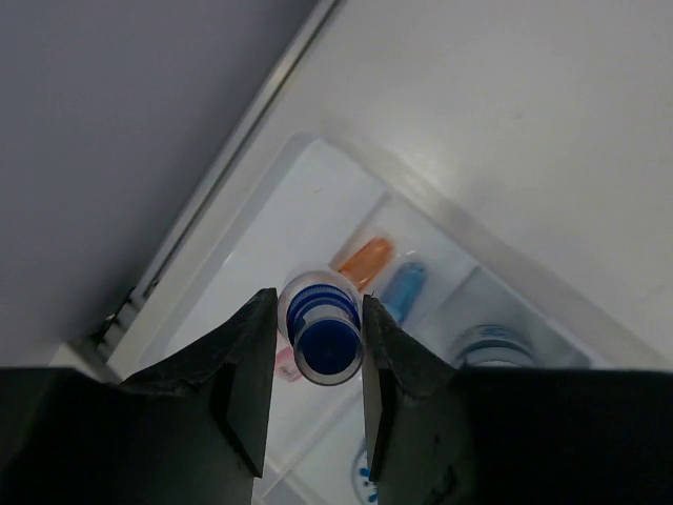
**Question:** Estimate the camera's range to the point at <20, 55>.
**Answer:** I'd estimate 0.209 m.

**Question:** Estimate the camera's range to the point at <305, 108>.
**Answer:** I'd estimate 0.332 m.

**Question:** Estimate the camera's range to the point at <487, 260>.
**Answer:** I'd estimate 0.305 m.

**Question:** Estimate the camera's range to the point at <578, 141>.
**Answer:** I'd estimate 0.284 m.

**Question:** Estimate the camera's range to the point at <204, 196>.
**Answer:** I'd estimate 0.375 m.

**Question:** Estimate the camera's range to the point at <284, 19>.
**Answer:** I'd estimate 0.341 m.

